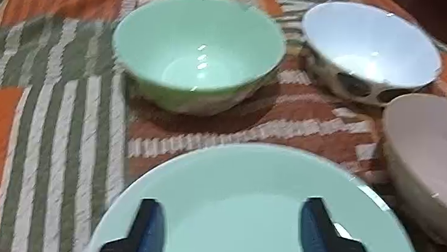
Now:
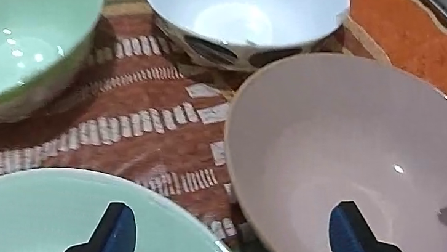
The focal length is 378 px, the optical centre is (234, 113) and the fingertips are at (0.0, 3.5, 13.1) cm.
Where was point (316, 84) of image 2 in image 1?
[428, 114]
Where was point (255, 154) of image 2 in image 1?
[401, 153]
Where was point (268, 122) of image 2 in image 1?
[404, 134]
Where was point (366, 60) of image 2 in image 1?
out of view
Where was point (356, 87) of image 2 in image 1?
out of view
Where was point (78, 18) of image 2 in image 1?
[259, 49]
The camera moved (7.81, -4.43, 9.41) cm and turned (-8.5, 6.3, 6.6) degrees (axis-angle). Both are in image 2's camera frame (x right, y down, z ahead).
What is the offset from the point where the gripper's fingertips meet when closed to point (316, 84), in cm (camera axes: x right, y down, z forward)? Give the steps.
Same point in image 1: (428, 114)
Lens distortion: too large to triangulate
Depth by eye ≈ 21.0 cm
Right of the camera = (x − centre x) × depth ÷ focal length = (316 − 234) × 21.0 ÷ 378 = 4.6 cm
Down from the camera = (y − centre y) × depth ÷ focal length = (84 − 113) × 21.0 ÷ 378 = -1.6 cm
From the fingertips = (right, down, depth) − fingertips = (4.6, -1.6, 21.0) − (0.0, 3.5, 13.1) = (4.6, -5.1, 7.9) cm
Between the fingers? no
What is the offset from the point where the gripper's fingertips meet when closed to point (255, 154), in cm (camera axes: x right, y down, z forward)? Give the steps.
Same point in image 1: (401, 153)
Lens distortion: too large to triangulate
Depth by eye ≈ 17.1 cm
Right of the camera = (x − centre x) × depth ÷ focal length = (255 − 234) × 17.1 ÷ 378 = 1.0 cm
Down from the camera = (y − centre y) × depth ÷ focal length = (154 − 113) × 17.1 ÷ 378 = 1.9 cm
From the fingertips = (right, down, depth) − fingertips = (1.0, 1.9, 17.1) − (0.0, 3.5, 13.1) = (1.0, -1.6, 4.0) cm
Between the fingers? no
